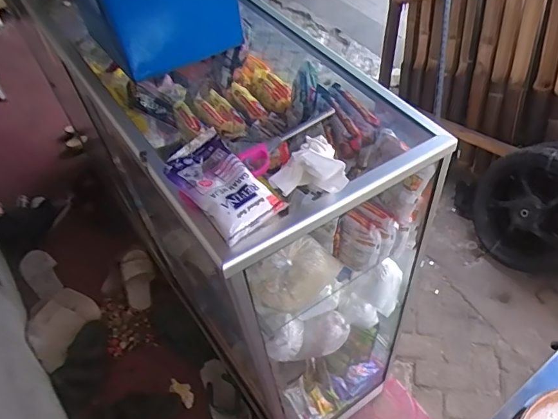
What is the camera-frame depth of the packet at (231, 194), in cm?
53.5
